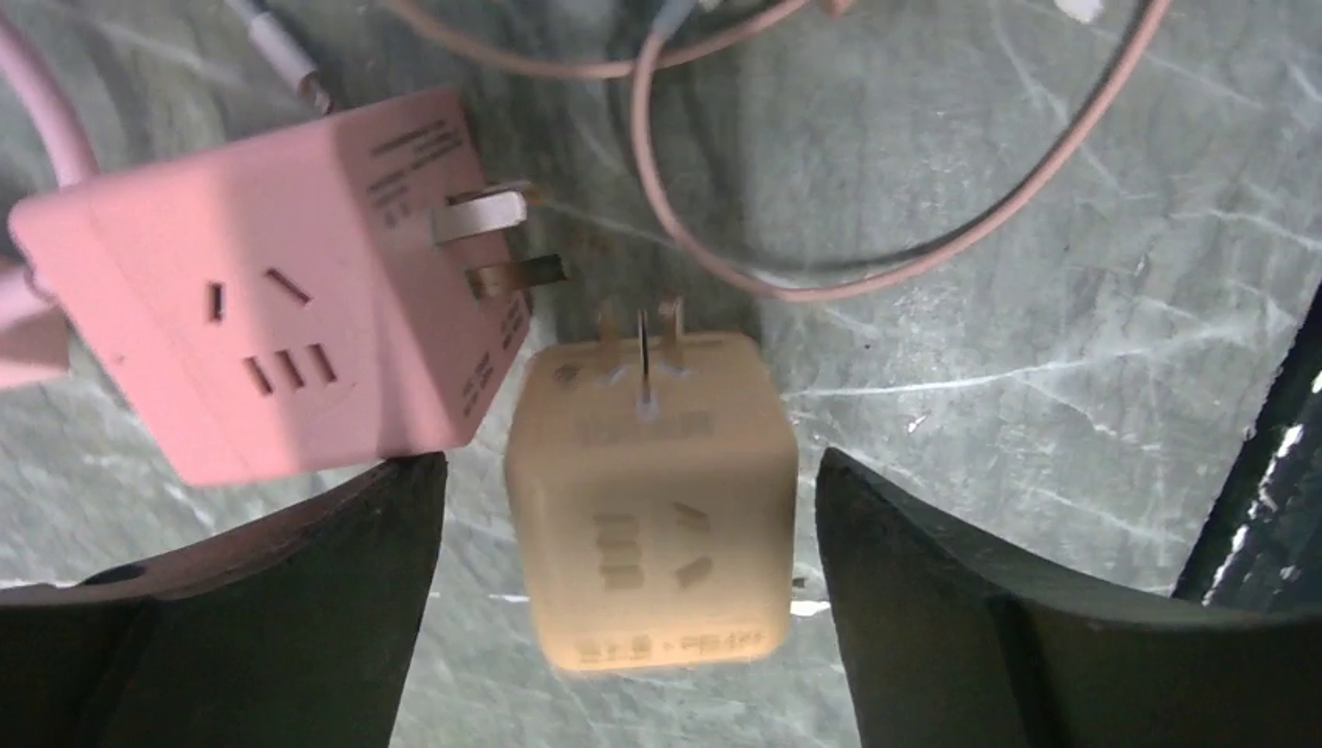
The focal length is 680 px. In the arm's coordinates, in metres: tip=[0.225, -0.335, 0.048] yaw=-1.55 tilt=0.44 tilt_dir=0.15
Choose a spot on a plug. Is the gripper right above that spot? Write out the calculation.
Plug: pixel (649, 452)
Going straight down, the gripper lands at: (631, 456)
Offset right in the image ≈ 0.005 m
Offset up in the image ≈ 0.018 m
Image right, in the arm's axes = (cos(yaw), sin(yaw)) = (cos(-1.55), sin(-1.55)) = (0.021, -1.000)
Image up, in the arm's axes = (-sin(yaw), cos(yaw)) = (1.000, 0.021)
Move = offset right × image right + offset up × image up = 0.005 × (0.021, -1.000) + 0.018 × (1.000, 0.021) = (0.018, -0.005) m
New position = tip + move = (0.225, -0.335) + (0.018, -0.005) = (0.243, -0.340) m
Distance to move = √(0.018² + (-0.005)²) = 0.019 m
Lined up (within 0.02 m)? 0.019 < 0.02, so yes
